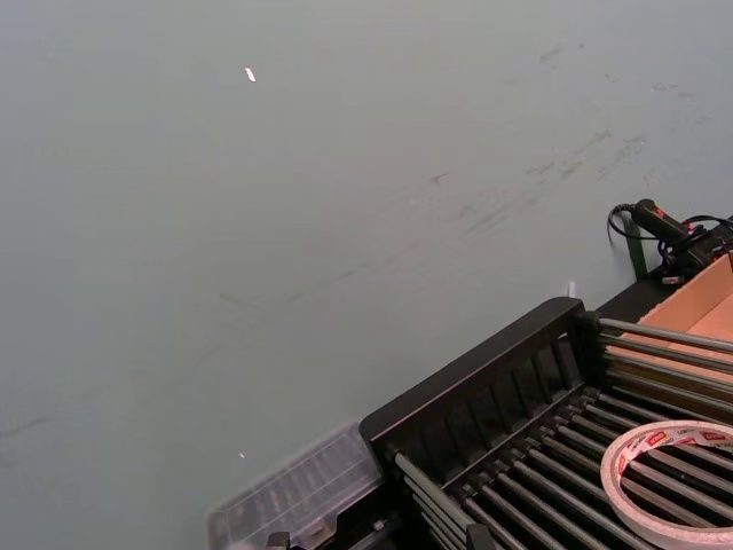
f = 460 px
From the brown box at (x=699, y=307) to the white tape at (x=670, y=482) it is 24.3 cm.
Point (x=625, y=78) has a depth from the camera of 52.3 cm.
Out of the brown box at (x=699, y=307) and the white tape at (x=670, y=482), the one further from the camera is the brown box.
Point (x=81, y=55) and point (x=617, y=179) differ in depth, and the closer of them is point (x=81, y=55).
